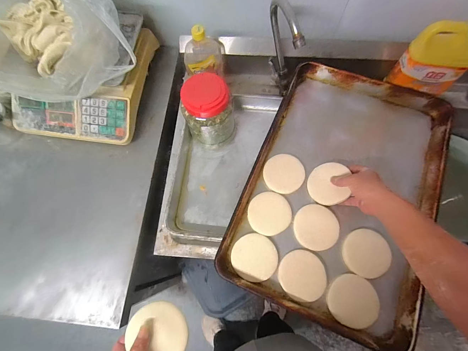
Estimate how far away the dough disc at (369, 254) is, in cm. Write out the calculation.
Edge pixels: (366, 228), (366, 278)
Actual size ~ 11.1 cm
Apparent size = 278 - 228 = 50 px
Focal length ~ 240 px
Distance from the camera = focal length * actual size / apparent size = 240 * 11.1 / 50 = 53.3 cm
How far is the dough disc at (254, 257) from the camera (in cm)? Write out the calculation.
Edge pixels: (254, 232), (254, 282)
Actual size ~ 11.2 cm
Apparent size = 282 - 232 = 50 px
Distance from the camera = focal length * actual size / apparent size = 240 * 11.2 / 50 = 53.8 cm
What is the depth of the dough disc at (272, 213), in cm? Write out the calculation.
Edge pixels: (269, 191), (269, 236)
Actual size ~ 10.8 cm
Apparent size = 236 - 191 = 45 px
Distance from the camera = focal length * actual size / apparent size = 240 * 10.8 / 45 = 57.6 cm
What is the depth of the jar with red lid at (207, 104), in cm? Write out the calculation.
Edge pixels: (208, 72), (208, 145)
Actual size ~ 19.2 cm
Apparent size = 145 - 72 = 73 px
Distance from the camera = focal length * actual size / apparent size = 240 * 19.2 / 73 = 63.1 cm
